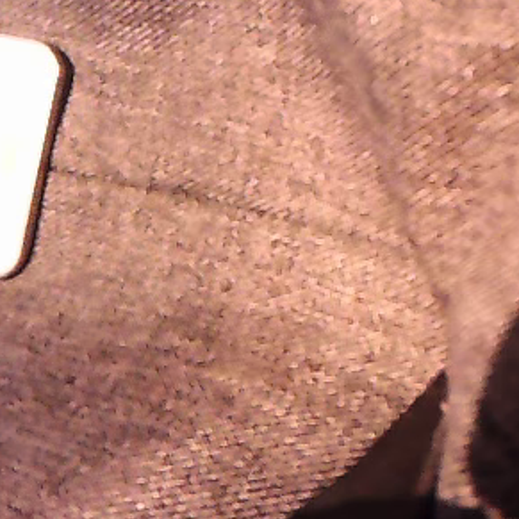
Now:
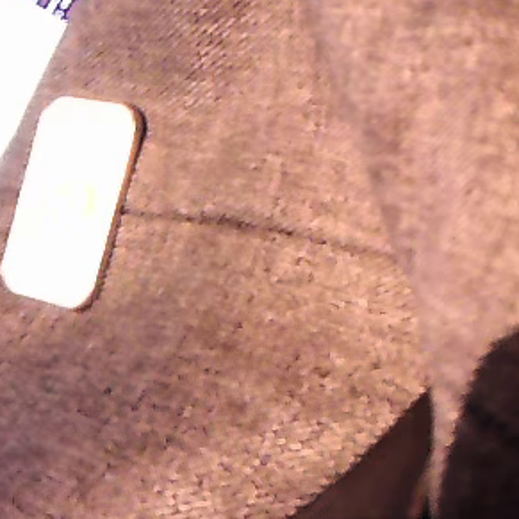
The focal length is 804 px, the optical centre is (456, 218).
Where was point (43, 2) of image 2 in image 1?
out of view
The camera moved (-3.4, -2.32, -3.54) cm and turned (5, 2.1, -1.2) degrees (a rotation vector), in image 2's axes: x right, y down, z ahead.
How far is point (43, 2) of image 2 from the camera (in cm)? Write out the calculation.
Match in image 1: out of view, so can't triangulate
Estimated depth: about 46.5 cm
